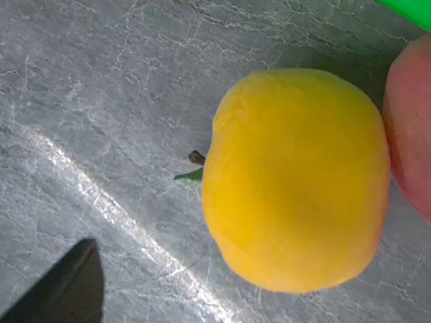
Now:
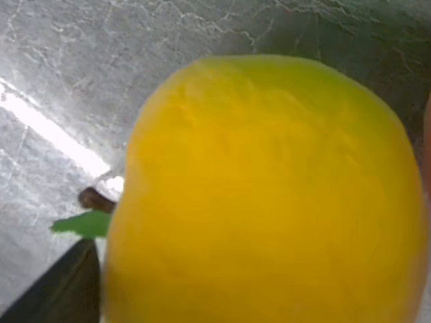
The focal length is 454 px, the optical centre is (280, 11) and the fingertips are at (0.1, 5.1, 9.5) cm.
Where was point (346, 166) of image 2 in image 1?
[327, 128]
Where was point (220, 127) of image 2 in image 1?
[260, 111]
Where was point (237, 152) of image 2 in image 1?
[267, 122]
